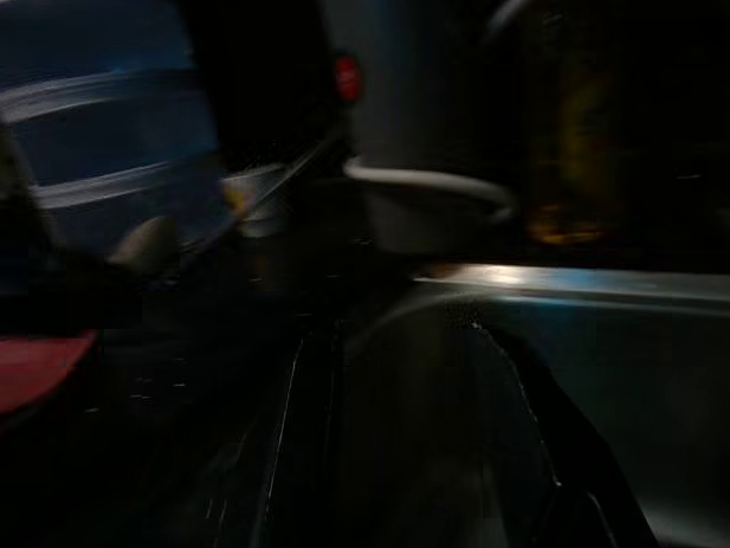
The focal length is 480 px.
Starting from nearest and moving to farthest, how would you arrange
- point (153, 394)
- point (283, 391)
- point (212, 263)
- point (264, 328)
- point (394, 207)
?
1. point (283, 391)
2. point (153, 394)
3. point (264, 328)
4. point (394, 207)
5. point (212, 263)

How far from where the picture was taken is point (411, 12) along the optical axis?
35.6cm

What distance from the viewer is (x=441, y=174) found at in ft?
1.250

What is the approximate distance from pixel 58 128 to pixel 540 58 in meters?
0.520

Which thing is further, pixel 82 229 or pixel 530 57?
pixel 82 229

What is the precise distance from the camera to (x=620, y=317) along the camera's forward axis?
345mm

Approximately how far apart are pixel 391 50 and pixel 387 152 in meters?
0.078

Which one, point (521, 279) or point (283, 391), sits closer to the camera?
point (283, 391)

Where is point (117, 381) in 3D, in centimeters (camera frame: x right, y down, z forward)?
(-16.4, 7.1, 32.1)

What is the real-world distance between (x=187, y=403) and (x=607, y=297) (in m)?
0.294

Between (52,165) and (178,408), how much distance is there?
1.493 feet

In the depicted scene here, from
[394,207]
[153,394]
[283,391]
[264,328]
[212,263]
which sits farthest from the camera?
[212,263]

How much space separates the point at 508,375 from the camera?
3.38 inches

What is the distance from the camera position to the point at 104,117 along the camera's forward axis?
21.77 inches

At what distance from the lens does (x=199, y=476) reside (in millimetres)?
271

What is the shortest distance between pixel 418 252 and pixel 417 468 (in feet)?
0.636

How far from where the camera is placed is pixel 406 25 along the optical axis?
36.0 cm

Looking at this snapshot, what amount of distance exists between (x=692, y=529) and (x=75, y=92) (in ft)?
2.271

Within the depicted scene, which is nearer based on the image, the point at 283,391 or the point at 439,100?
the point at 283,391

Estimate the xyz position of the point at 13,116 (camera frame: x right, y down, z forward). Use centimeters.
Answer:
(-39.9, -17.9, 54.5)

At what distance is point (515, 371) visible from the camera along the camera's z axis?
0.084 metres

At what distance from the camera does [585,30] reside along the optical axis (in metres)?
0.328

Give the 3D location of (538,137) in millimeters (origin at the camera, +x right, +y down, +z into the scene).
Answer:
(134, -105, 367)
